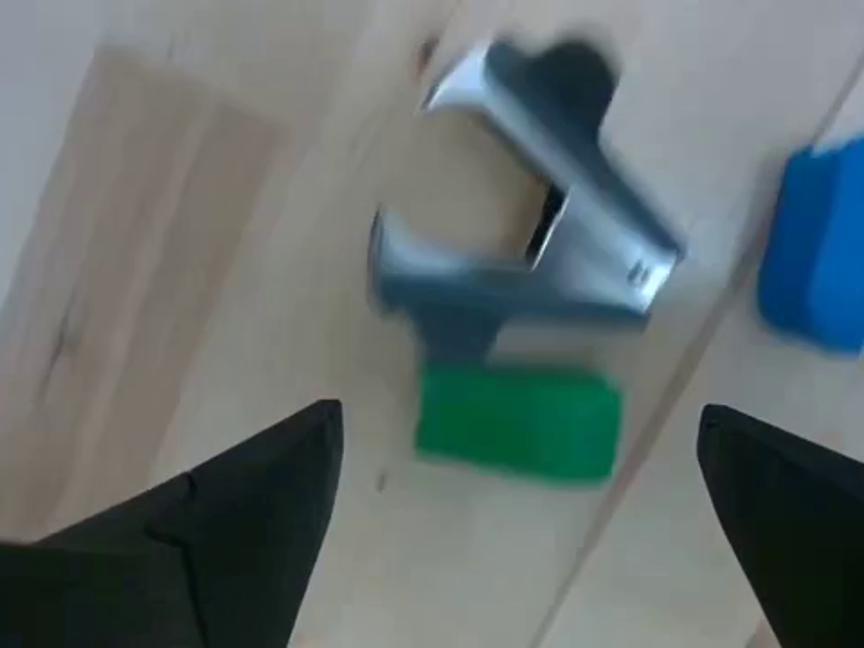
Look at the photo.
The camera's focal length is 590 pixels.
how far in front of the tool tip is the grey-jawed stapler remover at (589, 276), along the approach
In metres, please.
0.006 m.

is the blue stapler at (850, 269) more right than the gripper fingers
Yep.

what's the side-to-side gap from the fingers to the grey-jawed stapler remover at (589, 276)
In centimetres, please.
Right by 1.1 cm.

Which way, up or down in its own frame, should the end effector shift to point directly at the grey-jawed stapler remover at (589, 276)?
Up.

